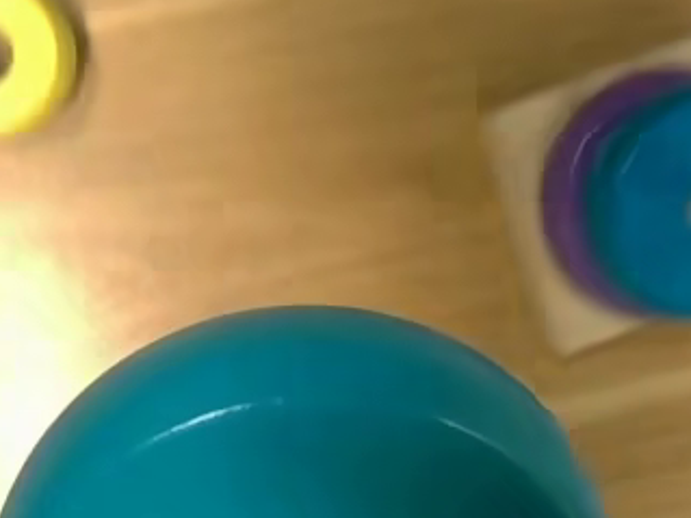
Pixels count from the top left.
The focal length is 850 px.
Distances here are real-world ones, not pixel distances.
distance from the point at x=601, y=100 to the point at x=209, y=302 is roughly 14.2 cm
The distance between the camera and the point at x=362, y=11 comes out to 27.4 cm.
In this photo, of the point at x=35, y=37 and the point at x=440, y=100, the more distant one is the point at x=440, y=100.
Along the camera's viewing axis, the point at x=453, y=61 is 28.2 cm out.
